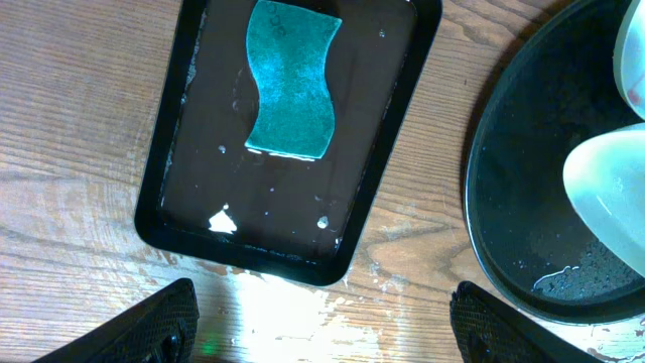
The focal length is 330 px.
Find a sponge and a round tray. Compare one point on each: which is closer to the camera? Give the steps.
Sponge: at (293, 81), depth ≈ 27.1 cm
Round tray: at (524, 182), depth ≈ 33.3 cm
Comparison: 27.1 < 33.3
Closer: sponge
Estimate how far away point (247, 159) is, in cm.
29.6
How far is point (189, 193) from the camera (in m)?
0.297
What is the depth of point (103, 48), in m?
0.265
